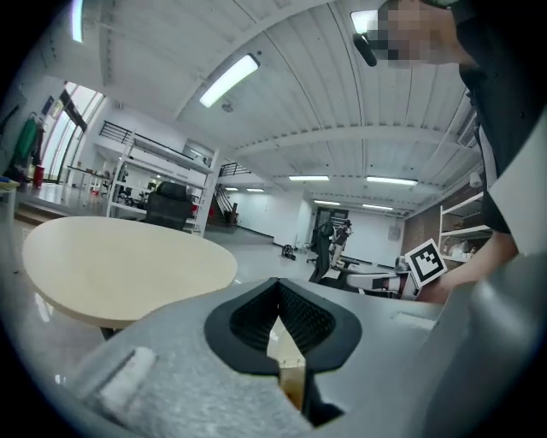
- measured depth of point <246, 141> (feet): 10
- point <391, 192> distance from lens (feet): 11
- front-most of point <249, 199>, point <332, 151>: point <332, 151>
- sensor-to-point <386, 160> distance (feet): 7
- point <335, 197> distance from lens (feet): 17
- point <261, 145> depth estimate (feet): 9
- point <386, 160> distance from point <261, 145> (feet): 9
- spatial distance point <246, 141> to point <335, 197> (feet): 13
